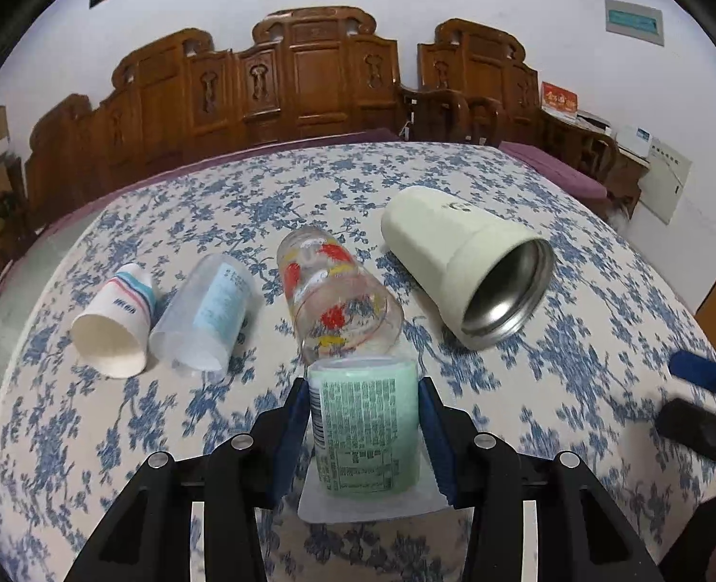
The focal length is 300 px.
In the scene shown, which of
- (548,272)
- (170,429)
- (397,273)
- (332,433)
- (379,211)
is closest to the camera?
(332,433)

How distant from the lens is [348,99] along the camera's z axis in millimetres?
1075

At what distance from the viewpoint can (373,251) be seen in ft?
0.964

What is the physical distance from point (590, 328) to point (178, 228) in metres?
0.511

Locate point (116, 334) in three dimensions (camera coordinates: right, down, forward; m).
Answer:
(-0.180, 0.028, 0.163)

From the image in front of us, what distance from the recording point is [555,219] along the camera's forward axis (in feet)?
1.208

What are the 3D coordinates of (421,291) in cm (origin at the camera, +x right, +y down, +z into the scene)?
(5.5, 0.0, 24.8)

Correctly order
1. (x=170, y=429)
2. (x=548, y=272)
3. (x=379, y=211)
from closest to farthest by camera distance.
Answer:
(x=170, y=429), (x=548, y=272), (x=379, y=211)

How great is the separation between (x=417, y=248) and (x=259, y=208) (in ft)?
0.848

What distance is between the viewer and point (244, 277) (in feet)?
0.681

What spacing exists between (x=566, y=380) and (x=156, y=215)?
585 mm

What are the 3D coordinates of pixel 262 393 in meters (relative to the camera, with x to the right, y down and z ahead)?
(-0.064, 0.067, 0.180)

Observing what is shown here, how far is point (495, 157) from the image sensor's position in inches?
23.16

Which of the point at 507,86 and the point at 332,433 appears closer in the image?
the point at 332,433

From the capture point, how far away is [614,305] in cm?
23.4

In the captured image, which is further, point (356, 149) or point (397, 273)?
point (356, 149)

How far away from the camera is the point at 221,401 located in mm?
173

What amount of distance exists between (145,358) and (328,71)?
1.287 m

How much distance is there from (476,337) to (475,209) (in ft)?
0.304

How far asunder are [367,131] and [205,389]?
48.85 inches

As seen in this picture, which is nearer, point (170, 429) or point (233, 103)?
point (170, 429)

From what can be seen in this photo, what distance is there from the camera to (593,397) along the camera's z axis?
0.162 meters

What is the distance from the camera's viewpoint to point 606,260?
0.297 m
